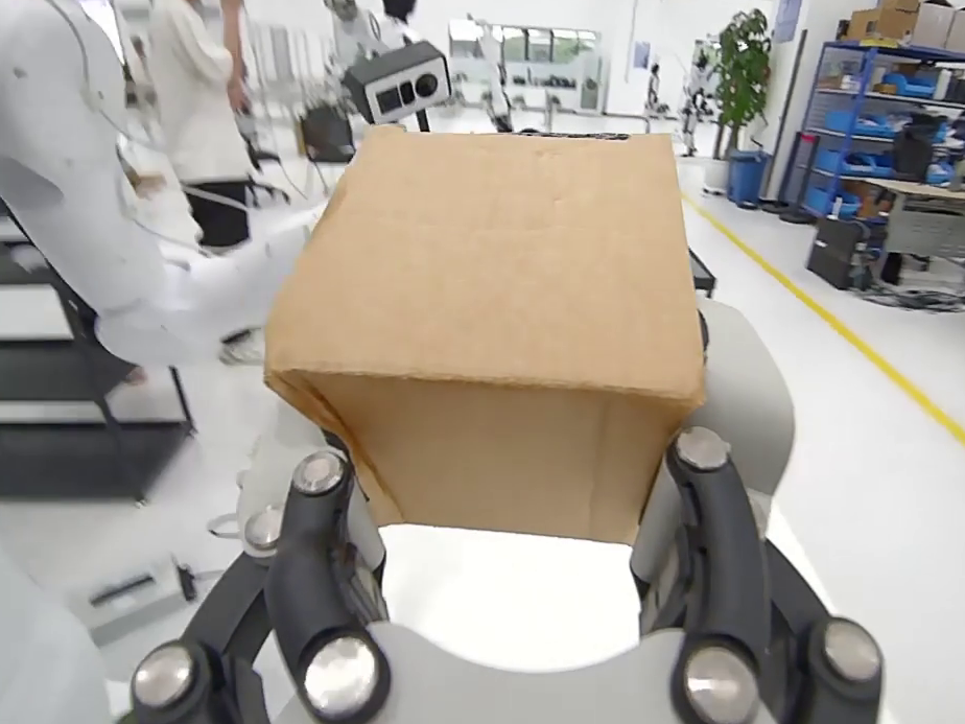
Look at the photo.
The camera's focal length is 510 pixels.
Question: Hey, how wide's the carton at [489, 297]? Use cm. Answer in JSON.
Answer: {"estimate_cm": 7.7}

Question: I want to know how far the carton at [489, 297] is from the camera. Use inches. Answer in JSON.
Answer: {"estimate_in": 3.7}

